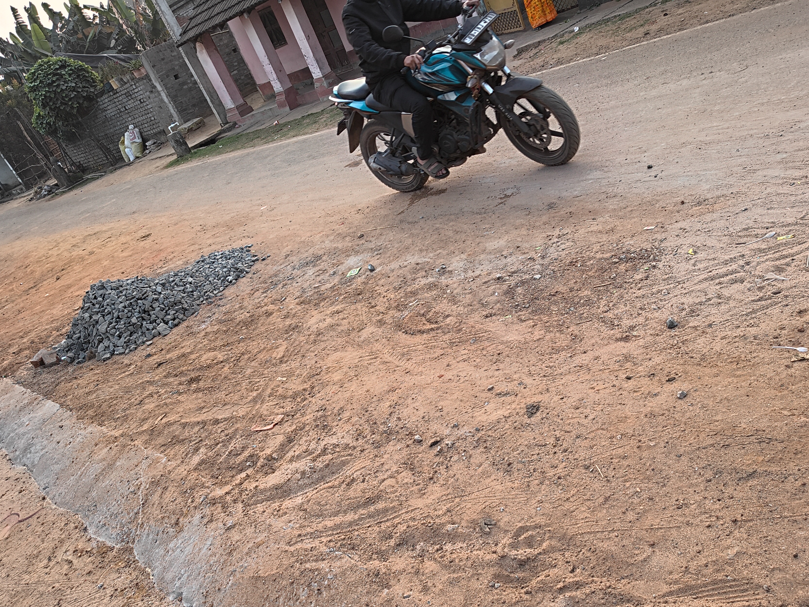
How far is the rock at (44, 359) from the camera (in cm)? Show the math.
Edges: (29, 362), (58, 357)
True size ≈ 21.8 cm
Apparent size = sqrt((58 - 29)^2 + (362 - 357)^2) = 29 px
Focal length ≈ 690 px
Depth = focal length * true size / apparent size = 690 * 21.8 / 29 = 518.7 cm
